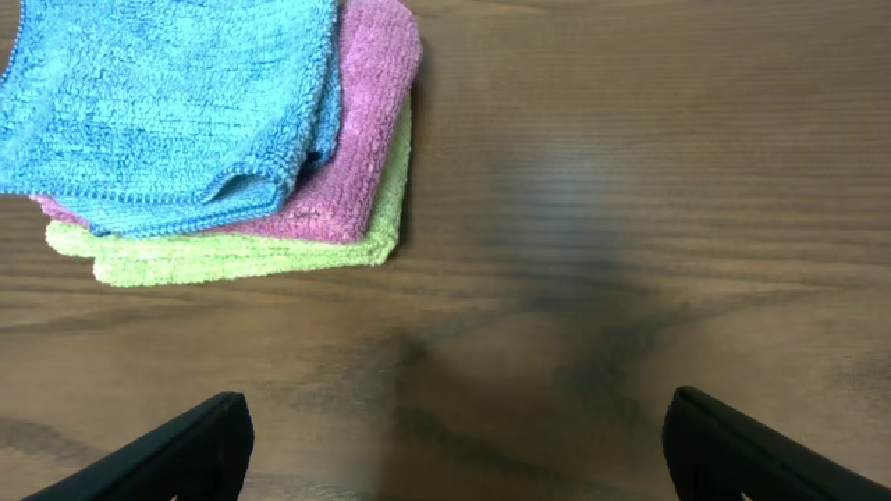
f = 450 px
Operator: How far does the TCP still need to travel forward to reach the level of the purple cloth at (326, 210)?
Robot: 9 centimetres
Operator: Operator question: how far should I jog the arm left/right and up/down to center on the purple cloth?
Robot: 5 centimetres left and 1 centimetre up
